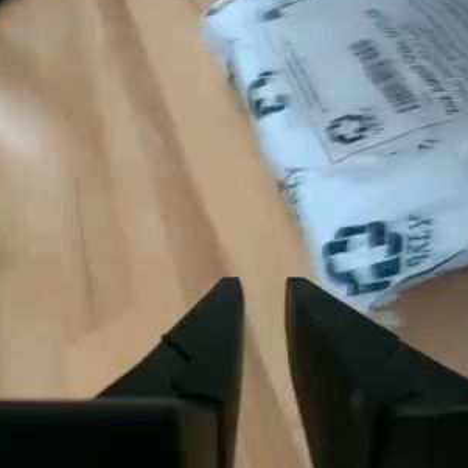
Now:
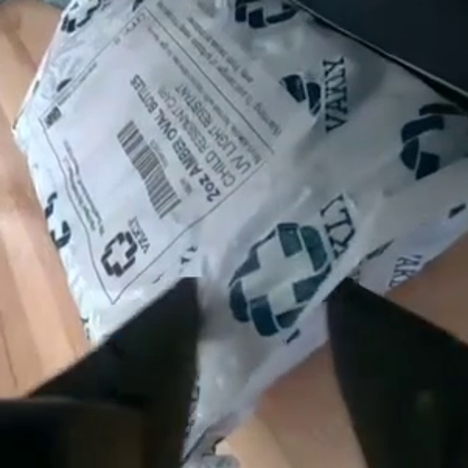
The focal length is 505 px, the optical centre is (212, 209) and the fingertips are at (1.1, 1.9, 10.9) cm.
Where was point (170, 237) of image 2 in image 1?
[406, 128]
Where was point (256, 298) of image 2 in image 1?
out of view
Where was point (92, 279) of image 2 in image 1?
[312, 141]
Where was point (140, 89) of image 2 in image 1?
[377, 19]
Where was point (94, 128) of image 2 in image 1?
[322, 34]
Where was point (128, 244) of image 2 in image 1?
[358, 124]
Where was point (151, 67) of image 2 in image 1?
[395, 6]
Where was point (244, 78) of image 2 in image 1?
out of view
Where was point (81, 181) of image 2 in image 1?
[303, 69]
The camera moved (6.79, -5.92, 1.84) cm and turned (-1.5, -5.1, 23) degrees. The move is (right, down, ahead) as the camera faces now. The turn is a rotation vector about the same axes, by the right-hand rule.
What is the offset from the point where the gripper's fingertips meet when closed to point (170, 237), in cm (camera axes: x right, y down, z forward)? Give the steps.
Same point in image 1: (406, 128)
Lens distortion: small
Without the rotation = (406, 128) rotated by (1.5, 5.1, -23) degrees = (407, 30)
Parallax in x = 407 - 170 = 237 px
Pixels from centre = 407 - 212 = 195 px
Depth = (focal length · move right - pixels from centre · move ahead) / parallax = (505 · 6.79 - 195 · 1.84) / 237 = (3428.95 - 358.8) / 237 = 3070.15 / 237 = 13.0 cm
Right of the camera = (x - centre x) · depth / focal length = (170 - 212) · 13.0 / 505 = -1.1 cm
Down from the camera = (y - centre y) · depth / focal length = (237 - 209) · 13.0 / 505 = 0.7 cm
Offset = (right, down, depth) - fingertips = (-1.1, 0.7, 13.0) - (1.1, 1.9, 10.9) = (-2.2, -1.2, 2.1) cm
If I closed now, would that point be between the fingertips? no
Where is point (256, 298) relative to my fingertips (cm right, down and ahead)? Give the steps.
Same point in image 1: out of view, so can't triangulate
Depth by eye ≈ 9.9 cm
Right of the camera = (x - centre x) · depth / focal length = (256 - 212) · 9.9 / 505 = 0.9 cm
Down from the camera = (y - centre y) · depth / focal length = (298 - 209) · 9.9 / 505 = 1.7 cm
Offset = (right, down, depth) - fingertips = (0.9, 1.7, 9.9) - (1.1, 1.9, 10.9) = (-0.2, -0.2, -1.0) cm
If I closed now, would that point be between the fingertips? yes
